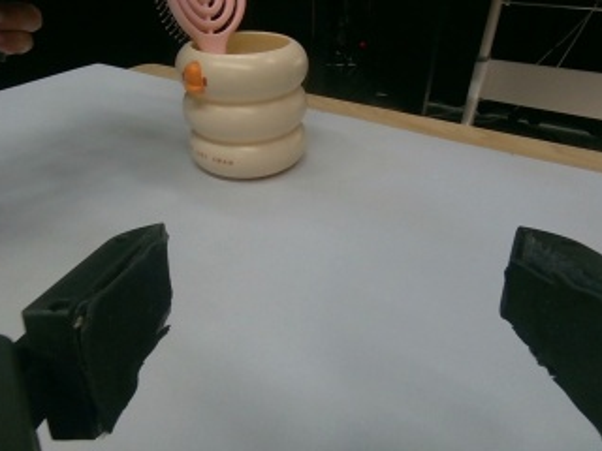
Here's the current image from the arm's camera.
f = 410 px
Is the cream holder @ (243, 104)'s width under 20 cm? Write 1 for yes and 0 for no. 1
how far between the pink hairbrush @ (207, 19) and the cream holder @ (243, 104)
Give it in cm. 7 cm
